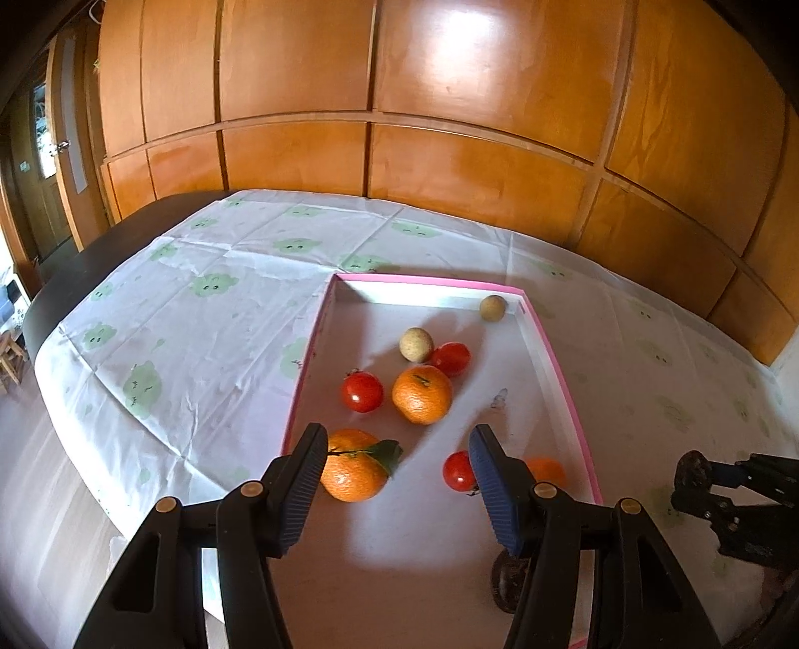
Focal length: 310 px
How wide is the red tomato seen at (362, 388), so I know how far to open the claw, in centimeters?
2.8 centimetres
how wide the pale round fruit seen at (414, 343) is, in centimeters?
2.5 centimetres
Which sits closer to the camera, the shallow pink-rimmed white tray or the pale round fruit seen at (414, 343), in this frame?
the shallow pink-rimmed white tray
